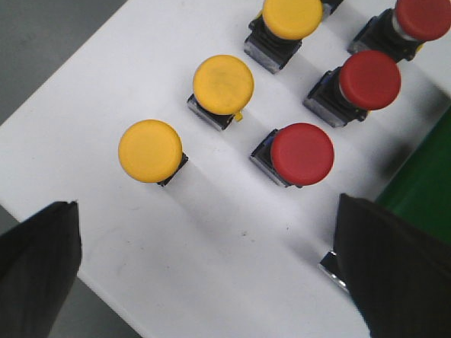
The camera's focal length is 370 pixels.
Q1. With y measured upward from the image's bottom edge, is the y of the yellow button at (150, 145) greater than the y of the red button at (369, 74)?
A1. no

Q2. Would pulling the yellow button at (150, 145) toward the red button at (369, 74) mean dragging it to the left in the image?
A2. no

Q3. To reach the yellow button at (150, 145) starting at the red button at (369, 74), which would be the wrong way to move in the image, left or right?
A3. right

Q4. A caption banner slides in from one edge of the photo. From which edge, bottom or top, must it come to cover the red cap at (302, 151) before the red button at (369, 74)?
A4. bottom

